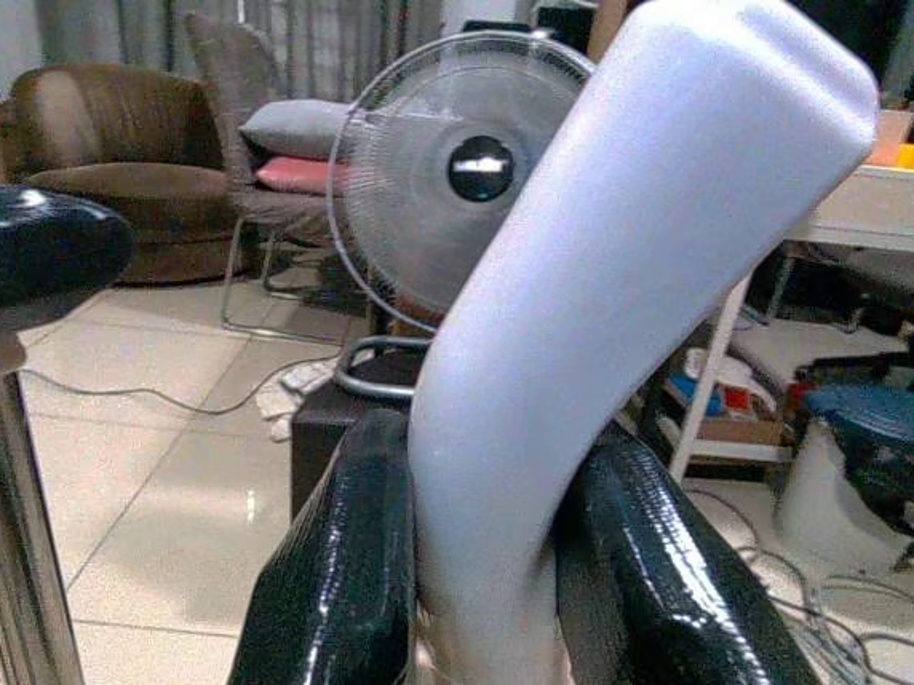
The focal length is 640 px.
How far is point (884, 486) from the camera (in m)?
0.996
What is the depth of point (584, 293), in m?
0.066
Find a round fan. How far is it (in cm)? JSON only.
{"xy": [445, 136], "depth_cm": 87.2}
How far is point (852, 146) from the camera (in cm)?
6.3
